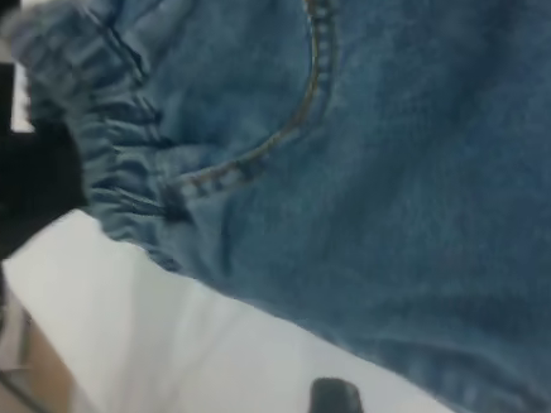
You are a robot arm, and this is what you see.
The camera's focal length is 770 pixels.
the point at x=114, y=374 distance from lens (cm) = 52.6
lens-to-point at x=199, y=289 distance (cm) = 43.2
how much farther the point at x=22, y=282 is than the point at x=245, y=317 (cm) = 28.6
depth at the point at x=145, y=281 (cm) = 48.4
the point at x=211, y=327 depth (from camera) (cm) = 42.2
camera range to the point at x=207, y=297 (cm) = 42.4
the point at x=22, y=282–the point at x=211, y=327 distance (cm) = 32.1
